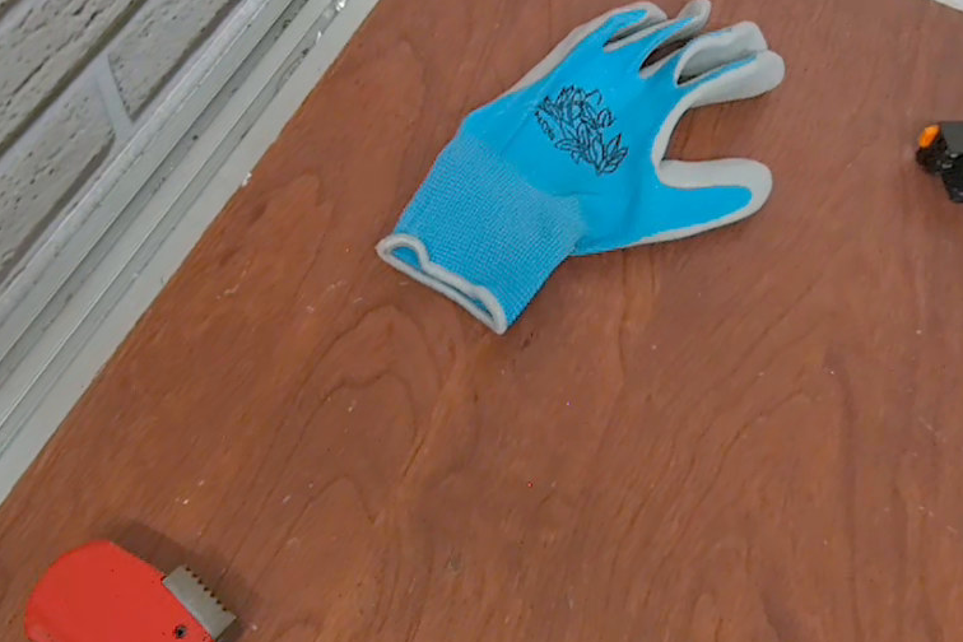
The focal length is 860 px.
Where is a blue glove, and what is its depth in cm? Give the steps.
Pixel: (547, 181)
Edges: (537, 66), (622, 246)
Apparent span = √((622 − 537)² + (246 − 66)²) = 199 px
Real span ≈ 9.1 cm
Depth = focal length × real span / apparent span = 860 × 9.1 / 199 = 39.3 cm
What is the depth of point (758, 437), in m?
0.35
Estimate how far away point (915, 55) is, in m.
0.47
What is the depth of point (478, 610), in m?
0.30
